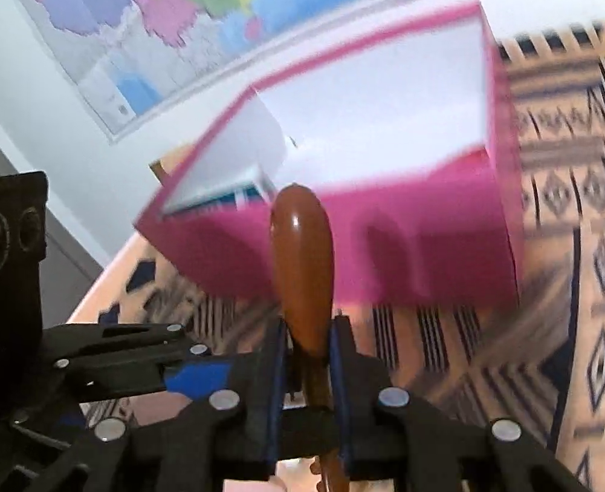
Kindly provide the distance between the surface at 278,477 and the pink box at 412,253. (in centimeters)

15.0 centimeters

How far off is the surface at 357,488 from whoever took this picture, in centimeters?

16.3 centimeters

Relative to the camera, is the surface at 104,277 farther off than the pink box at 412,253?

yes

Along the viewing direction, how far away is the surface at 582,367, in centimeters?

14.0 centimeters

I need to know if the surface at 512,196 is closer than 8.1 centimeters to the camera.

no

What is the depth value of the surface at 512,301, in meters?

0.186 meters

